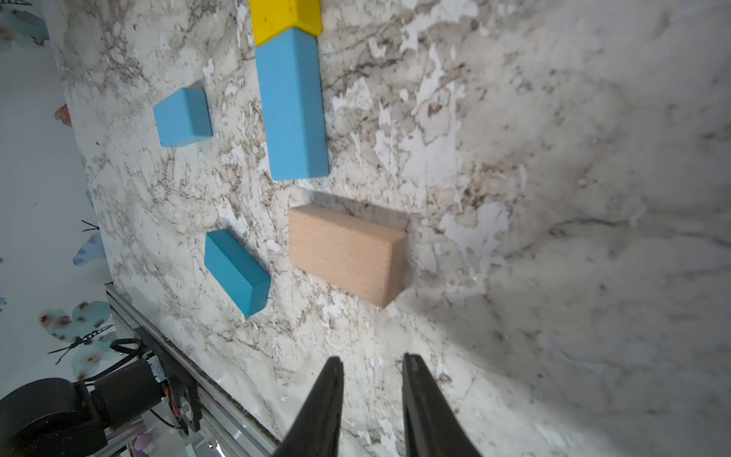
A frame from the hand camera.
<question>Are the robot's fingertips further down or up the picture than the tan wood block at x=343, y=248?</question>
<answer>Down.</answer>
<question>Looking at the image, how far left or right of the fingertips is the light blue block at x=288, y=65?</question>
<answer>0.035 m to the left.</answer>
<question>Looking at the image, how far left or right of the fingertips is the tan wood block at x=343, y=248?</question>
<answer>0.011 m to the left.</answer>
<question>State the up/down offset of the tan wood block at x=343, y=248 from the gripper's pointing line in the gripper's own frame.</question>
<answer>0.029 m up.</answer>
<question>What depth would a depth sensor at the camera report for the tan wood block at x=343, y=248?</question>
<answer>0.113 m.</answer>
